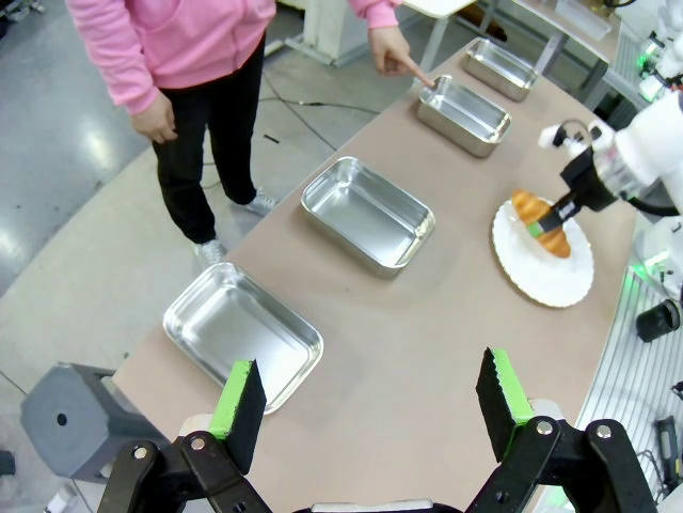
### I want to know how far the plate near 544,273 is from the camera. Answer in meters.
0.608 meters

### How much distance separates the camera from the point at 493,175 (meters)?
0.702 meters

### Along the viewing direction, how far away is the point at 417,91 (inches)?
31.0 inches

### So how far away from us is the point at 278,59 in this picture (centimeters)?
204.4 centimeters

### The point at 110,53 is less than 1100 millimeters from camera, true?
yes

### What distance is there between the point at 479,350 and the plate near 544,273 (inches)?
7.7 inches

